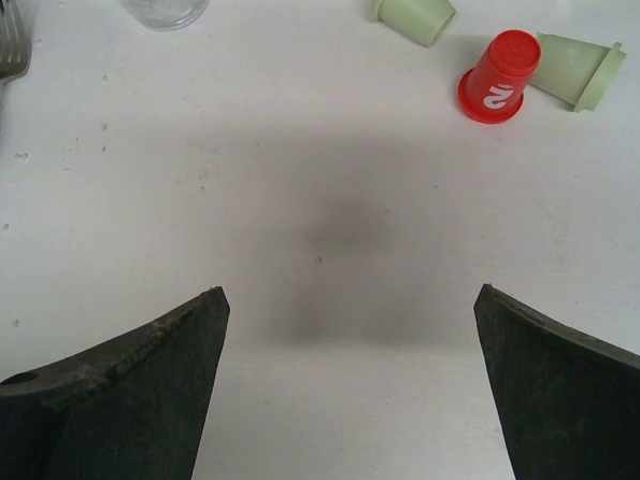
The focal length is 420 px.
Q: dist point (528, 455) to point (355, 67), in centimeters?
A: 22.3 cm
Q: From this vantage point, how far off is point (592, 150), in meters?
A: 0.229 m
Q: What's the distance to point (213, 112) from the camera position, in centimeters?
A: 25.6 cm
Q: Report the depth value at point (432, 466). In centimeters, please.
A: 19.8 cm
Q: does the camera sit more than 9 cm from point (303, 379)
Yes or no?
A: yes
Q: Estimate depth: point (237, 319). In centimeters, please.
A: 22.4 cm
